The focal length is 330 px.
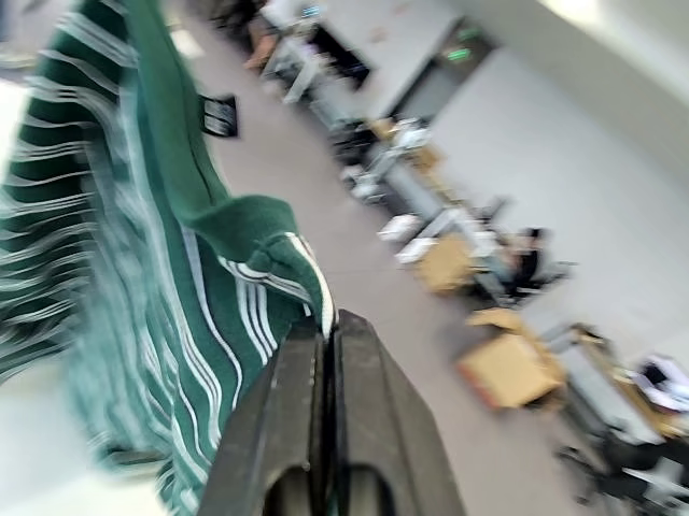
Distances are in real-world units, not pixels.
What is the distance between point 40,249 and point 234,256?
0.640 feet

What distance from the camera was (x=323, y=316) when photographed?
83 mm

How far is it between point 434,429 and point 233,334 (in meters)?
0.08

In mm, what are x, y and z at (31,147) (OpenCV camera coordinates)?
(-156, -66, 162)

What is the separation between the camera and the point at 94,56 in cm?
12.8

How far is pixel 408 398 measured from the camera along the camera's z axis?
0.211ft

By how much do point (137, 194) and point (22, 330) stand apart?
211 millimetres

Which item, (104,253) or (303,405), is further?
(104,253)

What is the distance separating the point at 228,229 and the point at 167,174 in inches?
1.31

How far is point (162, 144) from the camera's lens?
0.11 meters

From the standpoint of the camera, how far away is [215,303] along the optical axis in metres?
0.12

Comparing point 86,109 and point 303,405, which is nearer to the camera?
point 303,405

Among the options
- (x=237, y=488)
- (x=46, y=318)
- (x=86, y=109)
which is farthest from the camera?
(x=46, y=318)

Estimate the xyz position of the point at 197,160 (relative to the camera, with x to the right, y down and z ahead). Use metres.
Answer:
(-0.050, -0.041, 0.112)

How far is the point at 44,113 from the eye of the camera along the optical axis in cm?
14.7

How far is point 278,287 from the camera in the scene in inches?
3.84

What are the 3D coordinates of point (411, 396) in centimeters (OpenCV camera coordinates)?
(1.4, 2.4, 6.6)

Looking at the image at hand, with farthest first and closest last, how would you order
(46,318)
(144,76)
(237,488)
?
(46,318), (144,76), (237,488)

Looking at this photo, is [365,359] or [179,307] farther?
[179,307]

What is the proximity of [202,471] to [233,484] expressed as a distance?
0.14m

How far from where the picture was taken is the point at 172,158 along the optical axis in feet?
0.36

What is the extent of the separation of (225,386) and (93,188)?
5.56 inches

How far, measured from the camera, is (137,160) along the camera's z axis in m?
0.13
